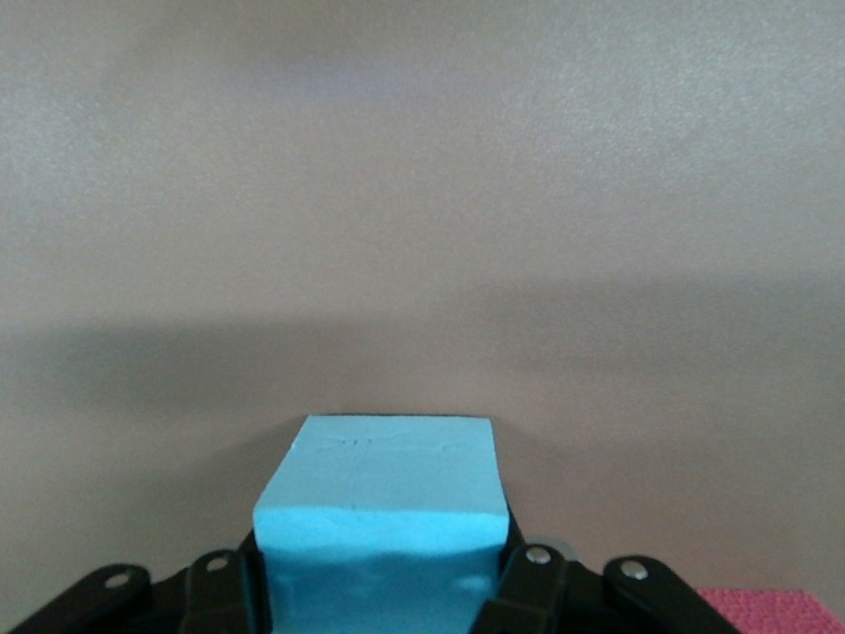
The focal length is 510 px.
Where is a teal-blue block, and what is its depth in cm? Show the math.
Position in the image: (379, 518)
Opposite edges: (254, 525), (507, 525)
Apparent size = 507 - 254 = 253 px
Physical size ≈ 5.8 cm
Distance = focal length × physical size / apparent size = 510 × 5.8 / 253 = 11.7 cm
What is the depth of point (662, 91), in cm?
15.7
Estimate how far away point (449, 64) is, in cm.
15.7
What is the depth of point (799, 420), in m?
0.174
